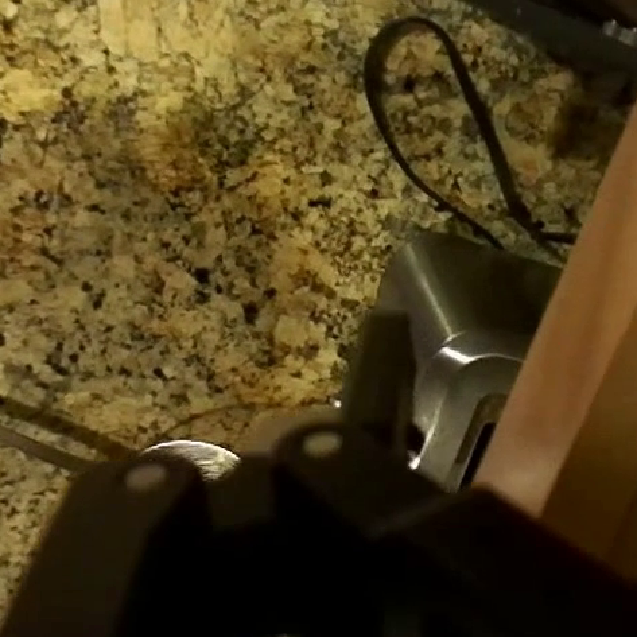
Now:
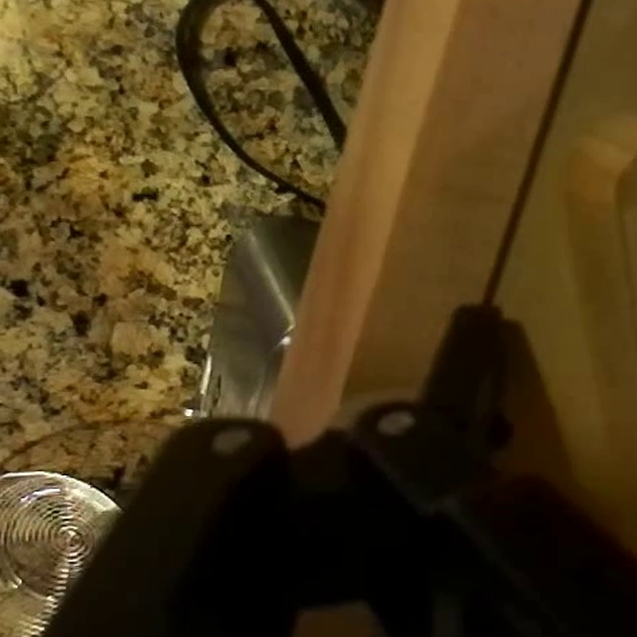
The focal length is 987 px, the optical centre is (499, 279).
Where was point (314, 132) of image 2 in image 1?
[476, 158]
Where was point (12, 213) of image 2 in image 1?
[204, 208]
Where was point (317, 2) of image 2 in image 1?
[492, 39]
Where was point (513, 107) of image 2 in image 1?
out of view
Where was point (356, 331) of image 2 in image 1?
[601, 360]
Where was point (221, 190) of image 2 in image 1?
[387, 203]
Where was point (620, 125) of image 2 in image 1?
out of view
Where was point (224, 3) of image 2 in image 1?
[409, 34]
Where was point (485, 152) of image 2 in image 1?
out of view
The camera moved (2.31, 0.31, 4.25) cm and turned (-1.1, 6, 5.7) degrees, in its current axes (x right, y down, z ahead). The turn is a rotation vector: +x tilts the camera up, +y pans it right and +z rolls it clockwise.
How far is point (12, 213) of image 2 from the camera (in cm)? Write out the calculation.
Match in image 1: (204, 208)
Lens distortion: small
With the camera's turn undone = (204, 208) rotated by (1.1, -6, -5.7) degrees = (80, 222)
Parallax in x = 80 − 12 = 68 px
Pixels from centre = 80 − 499 = -419 px
Depth = (focal length × move right − pixels from centre × move ahead) ÷ parallax = (987 × 2.31 − (-419) × 4.25) ÷ 68 = (2279.97 − (-1780.75)) ÷ 68 = 4060.72 ÷ 68 = 59.7 cm
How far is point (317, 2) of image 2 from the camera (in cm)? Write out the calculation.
Match in image 1: (492, 39)
Lens distortion: small
With the camera's turn undone = (492, 39) rotated by (1.1, -6, -5.7) degrees = (363, 24)
Parallax in x = 363 − 317 = 46 px
Pixels from centre = 363 − 499 = -136 px
Depth = (focal length × move right − pixels from centre × move ahead) ÷ parallax = (987 × 2.31 − (-136) × 4.25) ÷ 46 = (2279.97 − (-578)) ÷ 46 = 2857.97 ÷ 46 = 62.1 cm
